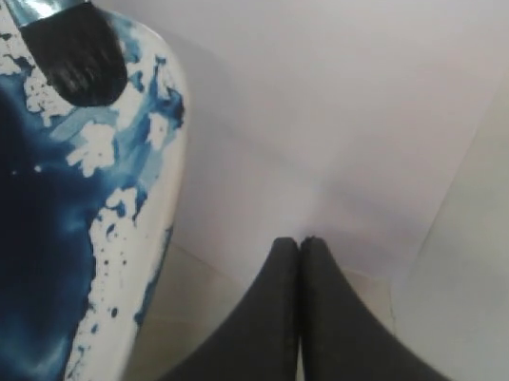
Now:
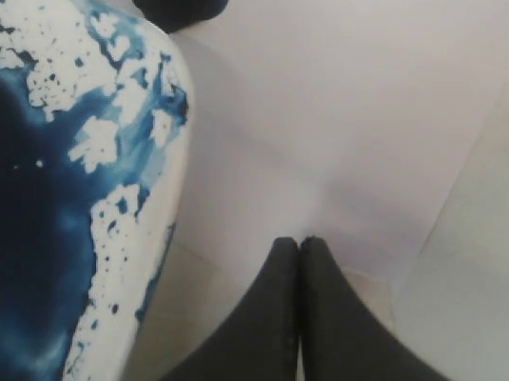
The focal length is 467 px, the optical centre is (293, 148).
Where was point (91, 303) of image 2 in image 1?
[91, 307]
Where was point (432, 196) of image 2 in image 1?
[431, 193]
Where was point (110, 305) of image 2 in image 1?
[110, 309]
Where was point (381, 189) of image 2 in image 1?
[380, 188]
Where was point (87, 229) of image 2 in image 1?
[86, 233]
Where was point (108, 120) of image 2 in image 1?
[106, 124]
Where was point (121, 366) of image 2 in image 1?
[121, 369]
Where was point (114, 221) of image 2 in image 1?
[113, 225]
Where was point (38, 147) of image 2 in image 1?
[36, 153]
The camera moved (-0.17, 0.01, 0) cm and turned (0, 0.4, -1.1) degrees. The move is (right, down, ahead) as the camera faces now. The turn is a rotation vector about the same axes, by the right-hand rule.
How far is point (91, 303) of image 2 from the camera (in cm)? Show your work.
Same point in image 1: (91, 307)
Lens distortion: small
Without the rotation = (91, 307) rotated by (0, -0.4, 1.1) degrees = (84, 304)
Parallax in x = 84 − 91 = -7 px, too small to triangulate
Depth by eye ≈ 11.4 cm
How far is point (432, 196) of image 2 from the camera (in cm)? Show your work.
Same point in image 1: (431, 193)
Lens distortion: small
Without the rotation = (431, 193) rotated by (0, -0.4, 1.1) degrees = (427, 196)
Parallax in x = 427 − 432 = -5 px, too small to triangulate
Depth by eye ≈ 13.9 cm
